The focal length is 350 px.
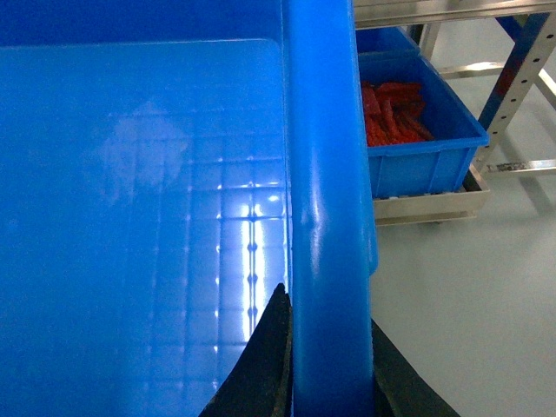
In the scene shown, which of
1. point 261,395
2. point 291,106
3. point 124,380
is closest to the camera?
point 261,395

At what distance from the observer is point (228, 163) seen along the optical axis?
0.819ft

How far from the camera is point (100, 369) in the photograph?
0.21 m

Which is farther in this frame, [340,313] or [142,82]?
[142,82]

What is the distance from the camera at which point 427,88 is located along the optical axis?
39.38 inches

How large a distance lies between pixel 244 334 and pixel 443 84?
949 millimetres

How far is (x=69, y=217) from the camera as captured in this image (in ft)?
0.79

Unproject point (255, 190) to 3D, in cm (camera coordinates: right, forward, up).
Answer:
(-2.1, 24.3, 1.8)

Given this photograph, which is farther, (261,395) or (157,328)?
(157,328)

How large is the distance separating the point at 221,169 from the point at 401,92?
0.97m

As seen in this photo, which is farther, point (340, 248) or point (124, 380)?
point (124, 380)

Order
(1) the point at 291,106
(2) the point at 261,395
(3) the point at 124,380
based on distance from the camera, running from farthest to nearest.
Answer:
(3) the point at 124,380, (1) the point at 291,106, (2) the point at 261,395

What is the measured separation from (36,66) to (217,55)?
141 mm

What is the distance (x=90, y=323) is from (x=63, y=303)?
2.3 cm

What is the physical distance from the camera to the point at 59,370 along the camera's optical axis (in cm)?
21.4

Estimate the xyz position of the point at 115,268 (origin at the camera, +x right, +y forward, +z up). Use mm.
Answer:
(-114, 230, -35)

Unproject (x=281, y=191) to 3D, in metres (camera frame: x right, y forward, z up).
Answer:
(-0.003, 0.243, 0.017)

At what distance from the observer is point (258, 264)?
0.23 metres

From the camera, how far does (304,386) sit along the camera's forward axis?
0.07 meters

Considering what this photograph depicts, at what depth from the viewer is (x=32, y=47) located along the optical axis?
0.886ft

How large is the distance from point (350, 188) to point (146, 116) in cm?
22.9

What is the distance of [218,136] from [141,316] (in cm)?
13.5

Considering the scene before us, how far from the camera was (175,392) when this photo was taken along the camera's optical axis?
0.21m
